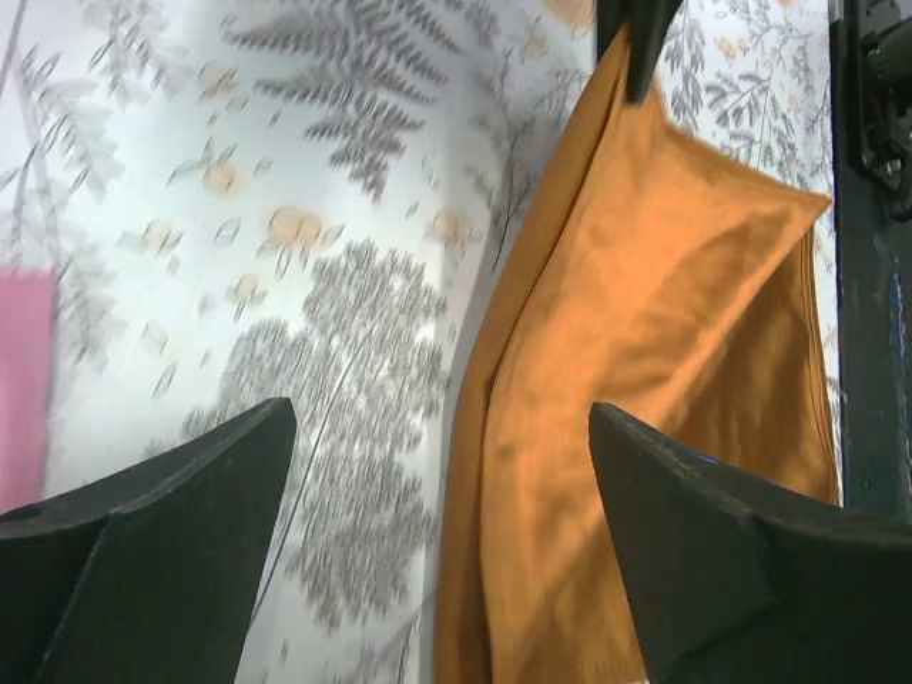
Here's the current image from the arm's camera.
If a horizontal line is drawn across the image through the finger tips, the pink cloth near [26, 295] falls above it.
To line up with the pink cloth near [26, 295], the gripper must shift left.
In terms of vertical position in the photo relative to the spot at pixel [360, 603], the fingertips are further up.
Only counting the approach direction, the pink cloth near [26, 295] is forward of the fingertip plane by 11 mm.
